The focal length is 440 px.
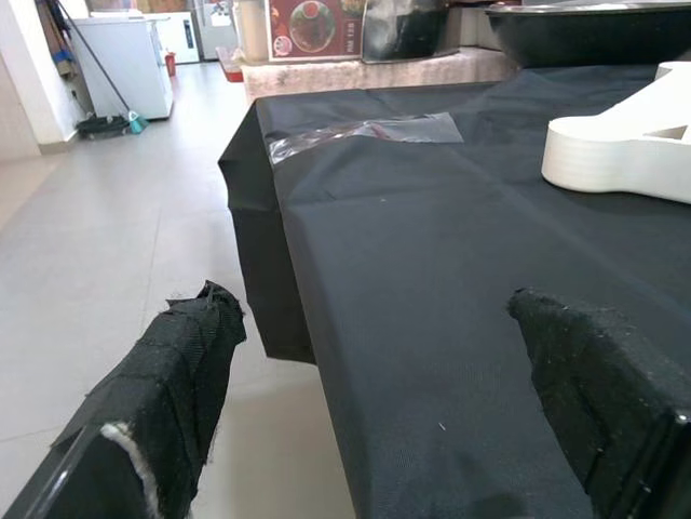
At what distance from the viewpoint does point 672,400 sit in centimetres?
6.0

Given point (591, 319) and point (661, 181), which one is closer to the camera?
point (591, 319)

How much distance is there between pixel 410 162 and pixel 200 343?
0.28m

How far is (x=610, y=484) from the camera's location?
0.07 metres

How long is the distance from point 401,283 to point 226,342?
0.12 metres

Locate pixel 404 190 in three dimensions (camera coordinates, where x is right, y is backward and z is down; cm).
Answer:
(3.6, -29.0, -4.6)

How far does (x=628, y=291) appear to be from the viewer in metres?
0.19

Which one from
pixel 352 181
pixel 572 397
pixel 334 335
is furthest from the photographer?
pixel 352 181

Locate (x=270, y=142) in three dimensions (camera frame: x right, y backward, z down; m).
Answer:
(-0.071, -0.399, -0.107)

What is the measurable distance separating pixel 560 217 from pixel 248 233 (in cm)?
50.7

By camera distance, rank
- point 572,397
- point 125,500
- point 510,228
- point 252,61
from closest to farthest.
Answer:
point 125,500 < point 572,397 < point 510,228 < point 252,61

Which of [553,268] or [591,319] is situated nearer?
[591,319]

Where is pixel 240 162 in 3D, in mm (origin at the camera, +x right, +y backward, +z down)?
(-150, -610, -135)

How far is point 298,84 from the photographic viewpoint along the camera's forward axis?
85.3 centimetres

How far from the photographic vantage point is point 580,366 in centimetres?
7.8

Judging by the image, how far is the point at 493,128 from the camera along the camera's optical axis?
1.333 ft

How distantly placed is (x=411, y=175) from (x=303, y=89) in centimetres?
62.5

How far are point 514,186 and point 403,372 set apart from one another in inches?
7.11

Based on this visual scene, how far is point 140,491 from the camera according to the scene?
0.207 feet

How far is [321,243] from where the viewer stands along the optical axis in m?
0.24

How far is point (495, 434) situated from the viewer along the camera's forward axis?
0.443 feet

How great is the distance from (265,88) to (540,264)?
74.7 cm

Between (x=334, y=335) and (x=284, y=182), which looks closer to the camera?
(x=334, y=335)
